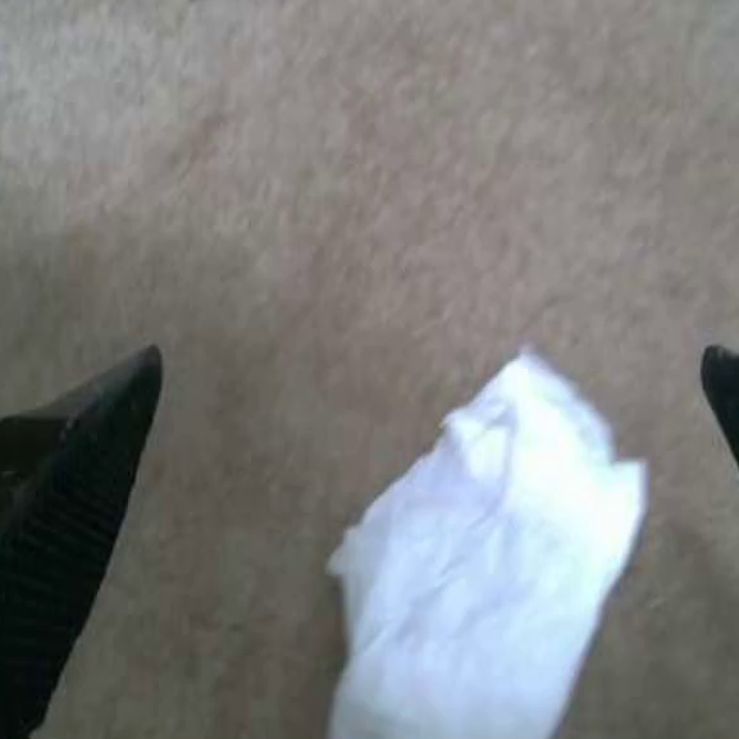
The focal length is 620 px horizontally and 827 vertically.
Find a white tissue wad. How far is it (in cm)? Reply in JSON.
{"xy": [478, 570], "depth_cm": 16.3}
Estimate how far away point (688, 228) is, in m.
0.235
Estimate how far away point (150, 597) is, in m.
0.189
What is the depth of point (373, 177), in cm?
25.0
